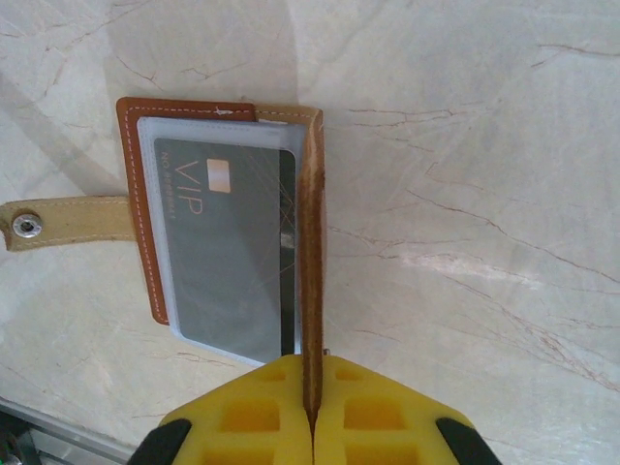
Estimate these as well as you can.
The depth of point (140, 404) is 22.5 cm.
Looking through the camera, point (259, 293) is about 13.9 cm away.
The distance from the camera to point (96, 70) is 14.8 cm.
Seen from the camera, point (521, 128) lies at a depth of 10.8 cm.
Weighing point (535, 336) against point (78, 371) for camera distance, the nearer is point (535, 336).
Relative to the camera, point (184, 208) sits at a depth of 13.7 cm.
